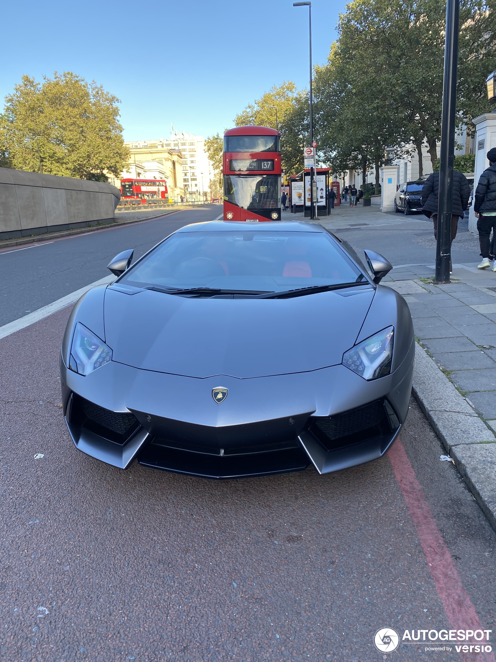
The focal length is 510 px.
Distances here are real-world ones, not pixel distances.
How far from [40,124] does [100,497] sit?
38.6 metres

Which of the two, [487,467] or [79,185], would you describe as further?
[79,185]

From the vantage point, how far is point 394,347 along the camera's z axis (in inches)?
98.6

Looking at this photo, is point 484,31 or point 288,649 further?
point 484,31

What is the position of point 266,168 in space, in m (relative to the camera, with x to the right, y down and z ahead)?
(0.71, -6.15, 19.20)

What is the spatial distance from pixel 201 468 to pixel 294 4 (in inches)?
1302

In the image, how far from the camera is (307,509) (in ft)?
7.77

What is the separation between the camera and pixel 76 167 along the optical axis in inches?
1399

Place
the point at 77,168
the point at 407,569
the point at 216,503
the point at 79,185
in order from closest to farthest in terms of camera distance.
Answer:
1. the point at 407,569
2. the point at 216,503
3. the point at 79,185
4. the point at 77,168

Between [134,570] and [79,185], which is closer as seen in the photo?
[134,570]

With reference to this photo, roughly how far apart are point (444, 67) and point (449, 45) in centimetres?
50

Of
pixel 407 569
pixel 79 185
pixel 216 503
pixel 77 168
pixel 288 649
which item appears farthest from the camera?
pixel 77 168

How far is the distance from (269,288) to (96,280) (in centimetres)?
636

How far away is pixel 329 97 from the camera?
38344mm

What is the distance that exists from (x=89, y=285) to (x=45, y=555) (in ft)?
22.3

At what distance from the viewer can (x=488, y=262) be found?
8.02 m

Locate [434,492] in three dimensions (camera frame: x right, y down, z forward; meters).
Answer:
(0.92, 0.79, 2.50)

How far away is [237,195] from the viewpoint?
1952cm

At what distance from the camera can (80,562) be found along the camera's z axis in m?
2.04

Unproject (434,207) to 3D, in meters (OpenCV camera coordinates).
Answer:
(2.78, -1.85, 7.59)

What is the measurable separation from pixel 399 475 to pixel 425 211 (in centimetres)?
609

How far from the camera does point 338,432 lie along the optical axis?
2.30m

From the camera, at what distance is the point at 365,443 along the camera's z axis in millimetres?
2346
